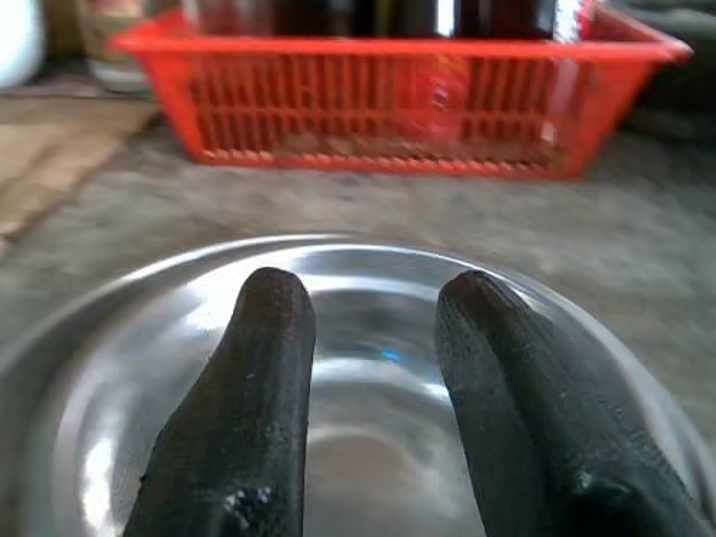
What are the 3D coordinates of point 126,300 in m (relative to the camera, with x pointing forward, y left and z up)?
(0.192, 0.078, -0.011)

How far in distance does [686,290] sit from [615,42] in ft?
0.566

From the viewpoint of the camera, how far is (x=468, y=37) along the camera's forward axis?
34.6 cm

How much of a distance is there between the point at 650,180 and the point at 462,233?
0.490ft

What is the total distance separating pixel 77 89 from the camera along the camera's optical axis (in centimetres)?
48.8

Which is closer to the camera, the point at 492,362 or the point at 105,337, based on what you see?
the point at 492,362

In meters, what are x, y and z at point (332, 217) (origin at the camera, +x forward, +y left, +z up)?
(0.320, 0.015, 0.028)

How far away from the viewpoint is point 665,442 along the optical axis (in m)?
0.158

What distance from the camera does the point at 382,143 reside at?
35.8cm

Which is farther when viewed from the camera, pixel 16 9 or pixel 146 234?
pixel 16 9

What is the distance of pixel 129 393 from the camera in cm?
16.7

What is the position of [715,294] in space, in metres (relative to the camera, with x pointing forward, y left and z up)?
(0.265, -0.157, -0.011)

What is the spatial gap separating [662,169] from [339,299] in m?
0.286

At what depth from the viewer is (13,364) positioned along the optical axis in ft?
0.567

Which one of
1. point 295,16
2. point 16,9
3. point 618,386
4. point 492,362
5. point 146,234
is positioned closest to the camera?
point 492,362

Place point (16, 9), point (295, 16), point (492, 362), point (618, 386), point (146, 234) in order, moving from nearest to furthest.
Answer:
1. point (492, 362)
2. point (618, 386)
3. point (146, 234)
4. point (295, 16)
5. point (16, 9)

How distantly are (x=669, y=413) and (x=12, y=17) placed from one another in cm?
53.9

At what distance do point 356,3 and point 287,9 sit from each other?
43 mm

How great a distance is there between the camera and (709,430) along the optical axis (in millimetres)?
197

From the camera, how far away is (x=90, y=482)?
0.147m

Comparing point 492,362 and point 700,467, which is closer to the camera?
point 492,362

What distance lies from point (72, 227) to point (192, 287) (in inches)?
6.17

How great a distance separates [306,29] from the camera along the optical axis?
1.175 feet
